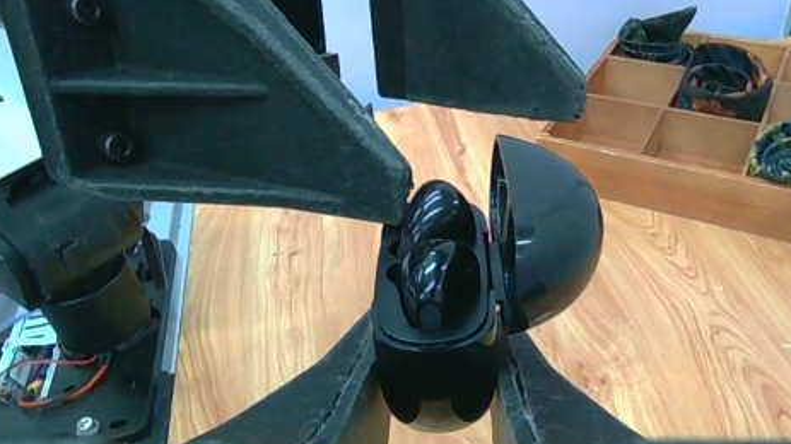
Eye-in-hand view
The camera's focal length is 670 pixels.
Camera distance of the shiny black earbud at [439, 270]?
10.4 centimeters
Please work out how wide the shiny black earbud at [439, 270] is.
1.3 centimeters
